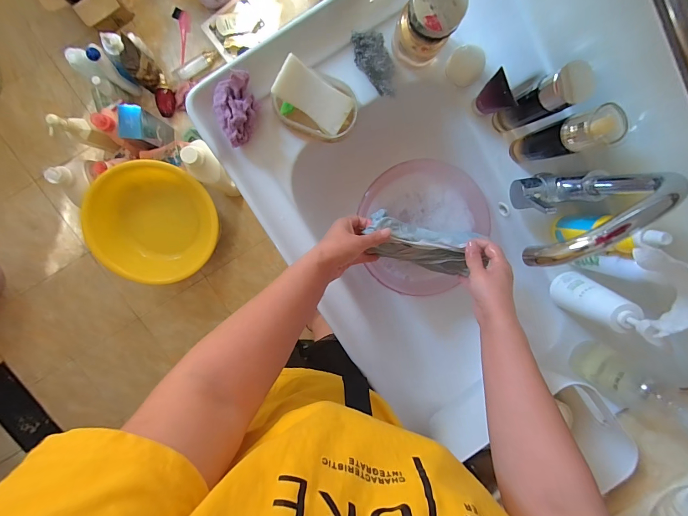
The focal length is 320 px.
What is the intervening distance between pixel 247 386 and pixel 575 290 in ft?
1.67

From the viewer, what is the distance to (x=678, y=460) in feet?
1.54

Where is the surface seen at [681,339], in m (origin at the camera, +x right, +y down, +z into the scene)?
(0.542, 0.131, 0.518)

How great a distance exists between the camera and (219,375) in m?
0.27

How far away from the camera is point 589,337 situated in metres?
0.58

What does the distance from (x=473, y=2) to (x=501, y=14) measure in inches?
1.68

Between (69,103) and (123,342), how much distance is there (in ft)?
2.87

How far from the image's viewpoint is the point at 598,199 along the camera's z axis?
418 millimetres

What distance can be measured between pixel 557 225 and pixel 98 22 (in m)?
1.32

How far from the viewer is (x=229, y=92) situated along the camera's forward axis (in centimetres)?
44.7

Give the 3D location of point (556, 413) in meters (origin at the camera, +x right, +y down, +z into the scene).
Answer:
(0.226, 0.165, 0.342)

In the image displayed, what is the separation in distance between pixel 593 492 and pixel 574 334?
35.4 cm

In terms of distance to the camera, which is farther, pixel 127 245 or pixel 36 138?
pixel 36 138

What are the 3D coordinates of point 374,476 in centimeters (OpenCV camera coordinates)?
(2.2, 15.6, 23.0)

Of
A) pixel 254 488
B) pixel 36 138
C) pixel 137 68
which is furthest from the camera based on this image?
pixel 36 138

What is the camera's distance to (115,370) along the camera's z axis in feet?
4.05

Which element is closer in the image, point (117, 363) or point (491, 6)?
point (491, 6)

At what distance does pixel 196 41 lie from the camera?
42.57 inches

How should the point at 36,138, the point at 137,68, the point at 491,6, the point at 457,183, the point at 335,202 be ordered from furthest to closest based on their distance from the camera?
the point at 36,138 > the point at 137,68 > the point at 335,202 > the point at 457,183 > the point at 491,6

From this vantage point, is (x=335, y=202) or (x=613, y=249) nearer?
(x=613, y=249)

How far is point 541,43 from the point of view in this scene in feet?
1.39

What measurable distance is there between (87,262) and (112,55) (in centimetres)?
71.4

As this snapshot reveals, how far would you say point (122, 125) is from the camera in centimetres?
92.9
